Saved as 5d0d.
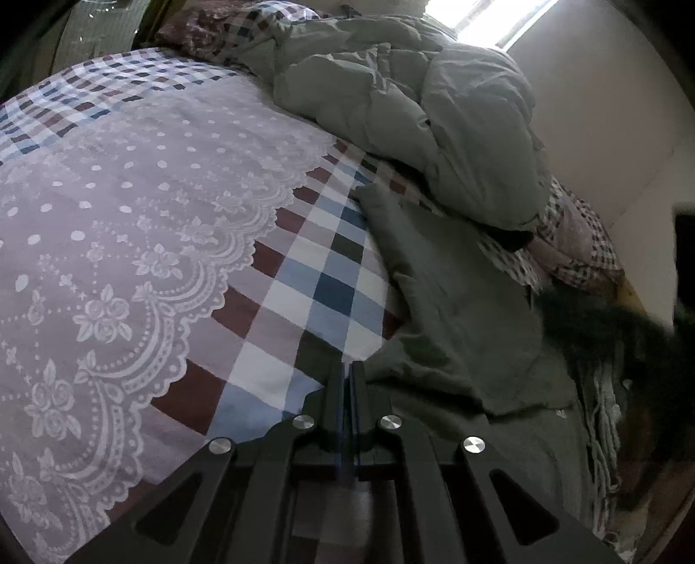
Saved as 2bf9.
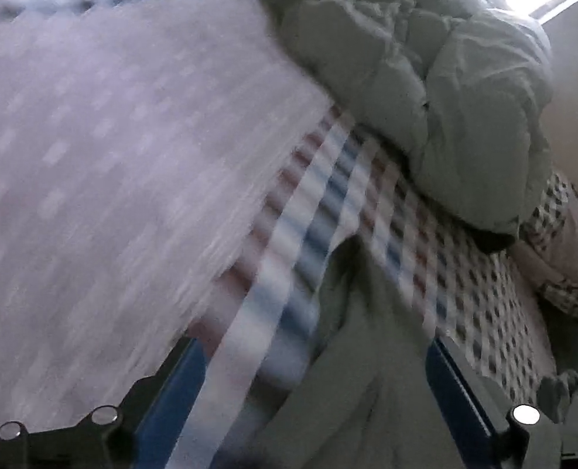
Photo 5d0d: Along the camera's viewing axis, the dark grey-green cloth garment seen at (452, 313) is 8.5 in out.
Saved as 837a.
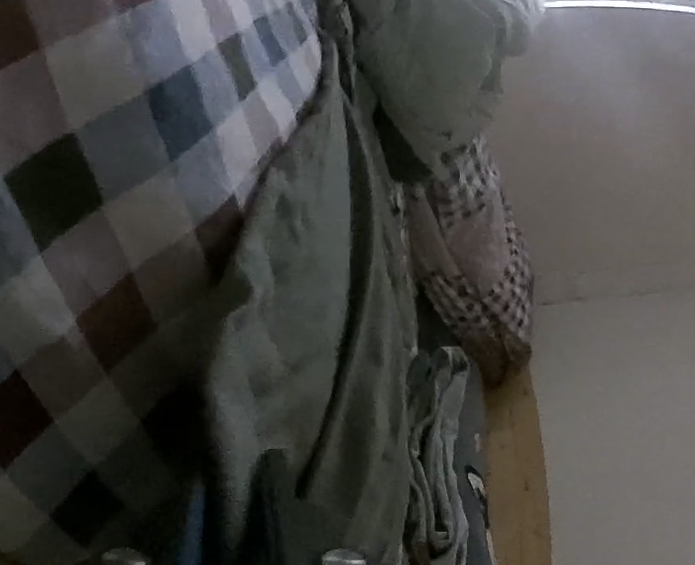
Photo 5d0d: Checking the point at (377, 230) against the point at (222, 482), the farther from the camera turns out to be the point at (377, 230).
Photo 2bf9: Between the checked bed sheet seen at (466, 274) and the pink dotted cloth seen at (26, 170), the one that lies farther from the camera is the checked bed sheet.
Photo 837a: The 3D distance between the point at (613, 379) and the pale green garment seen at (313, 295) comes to 68.4 in.
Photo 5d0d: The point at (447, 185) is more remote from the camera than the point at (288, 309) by 7.6 in.
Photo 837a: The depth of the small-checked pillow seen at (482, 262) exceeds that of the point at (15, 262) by 45.3 in.
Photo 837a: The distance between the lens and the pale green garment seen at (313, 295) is 8.9 in.
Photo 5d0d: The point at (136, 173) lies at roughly 5.3 in from the camera.
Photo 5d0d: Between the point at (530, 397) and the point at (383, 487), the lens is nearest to the point at (383, 487).
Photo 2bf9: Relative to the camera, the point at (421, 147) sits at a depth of 17.8 in.
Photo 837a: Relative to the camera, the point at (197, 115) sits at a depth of 5.9 in.
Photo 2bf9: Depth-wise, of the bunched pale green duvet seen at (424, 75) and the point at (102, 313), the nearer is the point at (102, 313).
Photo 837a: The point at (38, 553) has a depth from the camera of 4.9 in.
